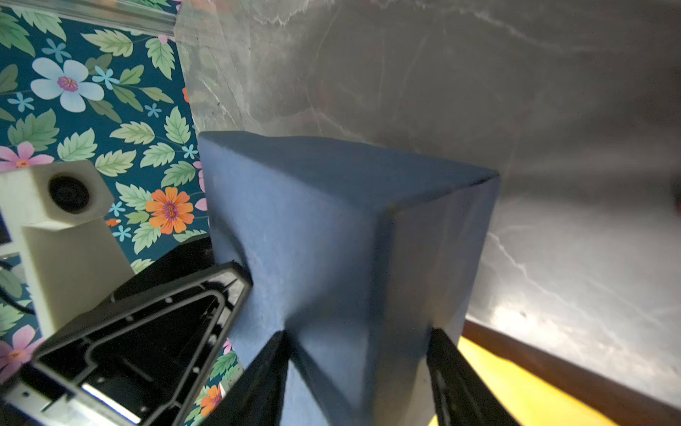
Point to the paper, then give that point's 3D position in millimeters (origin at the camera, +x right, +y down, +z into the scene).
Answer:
(516, 383), at (97, 101, 144)

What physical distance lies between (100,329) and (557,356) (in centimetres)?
21.4

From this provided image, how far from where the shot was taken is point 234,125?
0.370m

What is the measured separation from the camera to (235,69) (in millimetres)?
327

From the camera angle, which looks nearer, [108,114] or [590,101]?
[590,101]

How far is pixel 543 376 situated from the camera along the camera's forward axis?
13.3cm

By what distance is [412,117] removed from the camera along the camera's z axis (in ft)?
0.513

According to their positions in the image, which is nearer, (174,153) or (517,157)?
(517,157)

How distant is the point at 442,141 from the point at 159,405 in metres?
0.183

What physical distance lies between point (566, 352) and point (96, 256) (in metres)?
0.262

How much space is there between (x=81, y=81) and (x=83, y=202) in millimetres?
545

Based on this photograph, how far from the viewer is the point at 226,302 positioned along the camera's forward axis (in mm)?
111

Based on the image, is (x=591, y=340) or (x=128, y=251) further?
(x=128, y=251)

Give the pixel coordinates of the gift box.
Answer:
(332, 221)

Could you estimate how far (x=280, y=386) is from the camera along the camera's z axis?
0.083m

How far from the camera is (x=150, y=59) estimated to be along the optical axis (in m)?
0.524

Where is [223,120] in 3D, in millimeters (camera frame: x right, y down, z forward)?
(-220, -134, 395)

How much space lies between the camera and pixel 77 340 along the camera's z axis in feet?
0.308

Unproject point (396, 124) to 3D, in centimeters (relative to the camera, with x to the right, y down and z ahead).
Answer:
(2.8, -5.3, 16.6)
